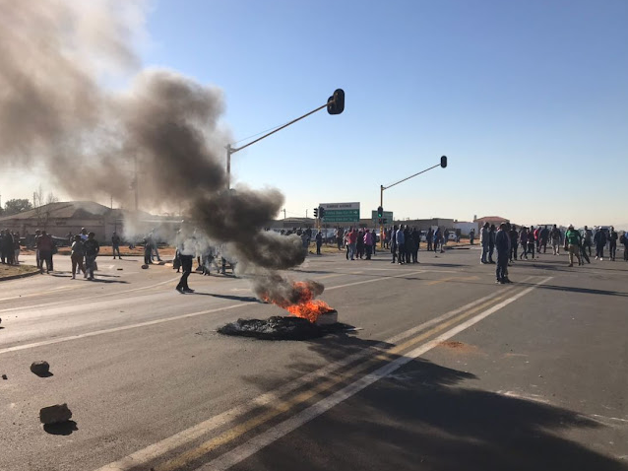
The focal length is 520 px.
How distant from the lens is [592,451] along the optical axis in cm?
383

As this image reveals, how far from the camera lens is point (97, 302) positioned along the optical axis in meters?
11.4

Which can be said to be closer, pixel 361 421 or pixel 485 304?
pixel 361 421

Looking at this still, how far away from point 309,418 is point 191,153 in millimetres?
6539

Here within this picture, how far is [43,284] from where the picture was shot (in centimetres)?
1575

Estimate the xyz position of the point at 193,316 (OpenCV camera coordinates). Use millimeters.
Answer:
(-2184, 1470, 9275)

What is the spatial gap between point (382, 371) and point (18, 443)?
3.55m

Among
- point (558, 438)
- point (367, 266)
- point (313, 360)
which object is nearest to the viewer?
point (558, 438)

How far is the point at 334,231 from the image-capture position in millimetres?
62441

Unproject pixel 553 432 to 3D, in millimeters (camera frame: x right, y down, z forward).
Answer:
(1904, 1564, 4185)

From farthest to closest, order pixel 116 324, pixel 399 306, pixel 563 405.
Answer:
1. pixel 399 306
2. pixel 116 324
3. pixel 563 405

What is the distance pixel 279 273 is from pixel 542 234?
28.1 metres

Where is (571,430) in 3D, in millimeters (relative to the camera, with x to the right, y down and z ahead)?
(2069, 1566, 4238)

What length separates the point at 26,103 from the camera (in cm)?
814

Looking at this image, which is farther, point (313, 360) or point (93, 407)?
point (313, 360)

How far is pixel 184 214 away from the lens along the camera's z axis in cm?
994

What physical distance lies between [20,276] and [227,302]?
1122 centimetres

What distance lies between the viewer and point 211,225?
9567 mm

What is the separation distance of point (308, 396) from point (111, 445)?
1818mm

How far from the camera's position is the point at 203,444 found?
12.3 feet

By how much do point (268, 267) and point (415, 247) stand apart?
1514 cm

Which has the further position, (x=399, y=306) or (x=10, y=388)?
(x=399, y=306)

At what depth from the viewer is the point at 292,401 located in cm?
471
